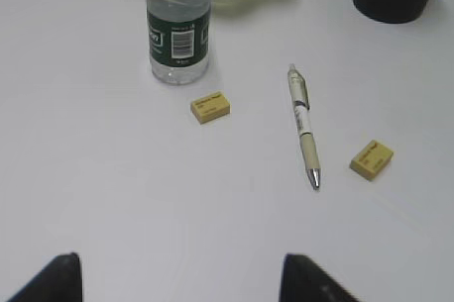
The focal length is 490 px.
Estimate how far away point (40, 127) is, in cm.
45.6
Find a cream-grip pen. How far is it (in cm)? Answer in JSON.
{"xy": [294, 79], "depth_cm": 47.4}
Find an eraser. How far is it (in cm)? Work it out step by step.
Location: (370, 161)
Edges: (358, 174), (385, 146)
Apparent size = √((385 − 358)² + (174 − 146)²) = 39 px
Physical size ≈ 3.5 cm
Depth = focal length × physical size / apparent size = 490 × 3.5 / 39 = 44.0 cm
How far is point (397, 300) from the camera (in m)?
0.347
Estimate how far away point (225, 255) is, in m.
0.370
